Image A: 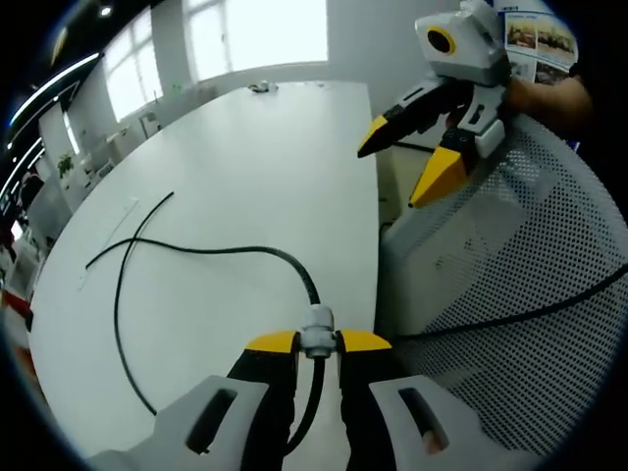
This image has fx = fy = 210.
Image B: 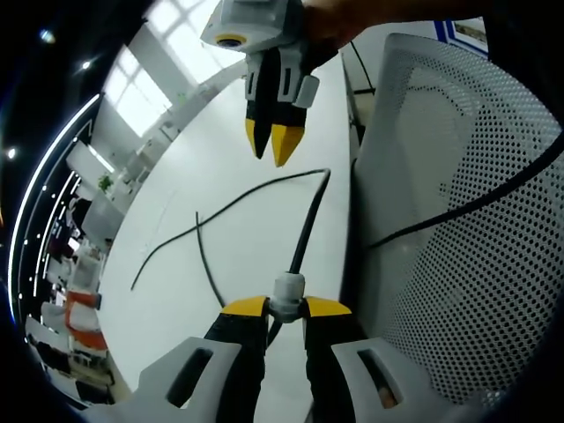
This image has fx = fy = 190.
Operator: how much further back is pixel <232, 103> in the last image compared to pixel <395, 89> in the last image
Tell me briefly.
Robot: Looks like 780 mm.
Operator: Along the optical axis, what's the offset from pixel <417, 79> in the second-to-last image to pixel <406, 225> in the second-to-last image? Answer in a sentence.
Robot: That's about -1138 mm.
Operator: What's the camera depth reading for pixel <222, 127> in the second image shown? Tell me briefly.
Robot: About 717 mm.
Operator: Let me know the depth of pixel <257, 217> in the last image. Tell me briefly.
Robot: Roughly 340 mm from the viewpoint.
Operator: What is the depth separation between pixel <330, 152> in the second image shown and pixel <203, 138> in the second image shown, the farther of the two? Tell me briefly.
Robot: Around 401 mm, I think.
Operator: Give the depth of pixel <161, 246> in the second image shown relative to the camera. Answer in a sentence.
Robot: It's roughly 439 mm from the lens.
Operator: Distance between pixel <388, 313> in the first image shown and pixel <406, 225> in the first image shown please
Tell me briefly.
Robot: About 112 mm, straight-line.
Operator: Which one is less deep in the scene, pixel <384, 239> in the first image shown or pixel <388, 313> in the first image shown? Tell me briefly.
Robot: Should be pixel <388, 313> in the first image shown.
